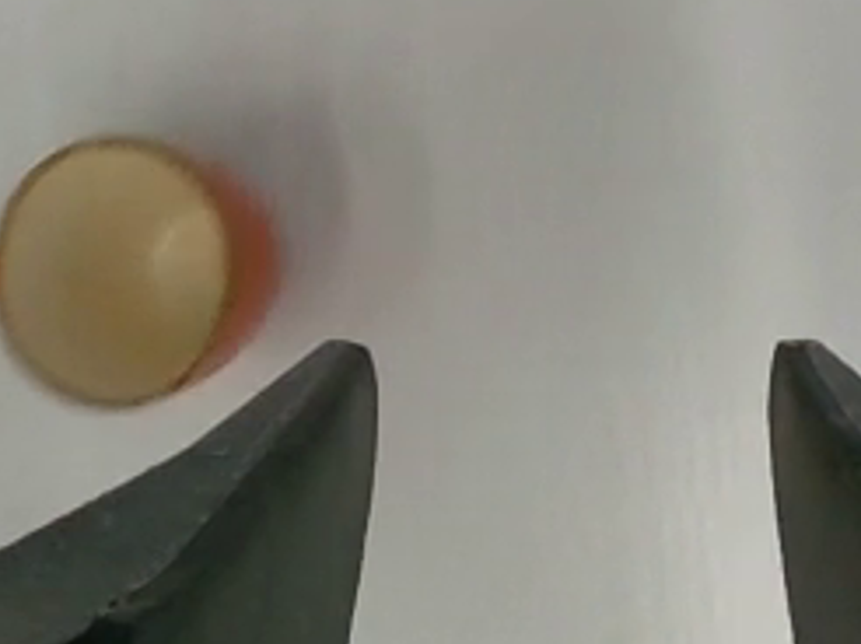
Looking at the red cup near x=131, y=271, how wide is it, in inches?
Just about 2.6 inches.
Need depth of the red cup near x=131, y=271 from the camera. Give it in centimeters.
Its depth is about 32.6 centimeters.
